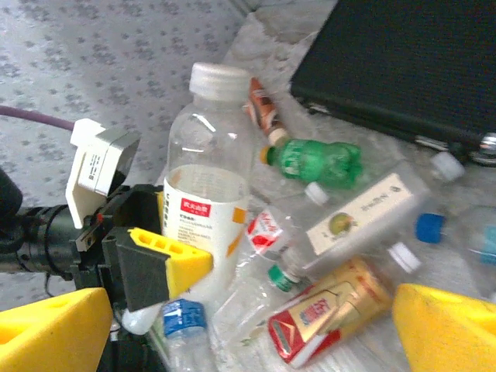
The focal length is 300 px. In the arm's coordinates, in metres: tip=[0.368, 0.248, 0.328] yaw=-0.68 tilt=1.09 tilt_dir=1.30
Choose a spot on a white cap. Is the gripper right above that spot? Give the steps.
White cap: pixel (219, 80)
Going straight down, the gripper lands at: (424, 331)
Gap right in the picture ≈ -0.036 m
Gap up in the picture ≈ 0.137 m
Picture right, in the arm's axes = (cos(yaw), sin(yaw)) = (cos(-0.68), sin(-0.68)) = (0.778, -0.629)
Picture up, in the arm's axes = (-sin(yaw), cos(yaw)) = (0.629, 0.778)
Move = gap right × picture right + gap up × picture up = -0.036 × (0.778, -0.629) + 0.137 × (0.629, 0.778) = (0.058, 0.129) m
Goal = tip + move = (0.368, 0.248) + (0.058, 0.129) = (0.426, 0.377) m
Length of the move = √(0.058² + 0.129²) = 0.141 m
Lined up (within 0.02 m)? 0.141 ≥ 0.02, so no
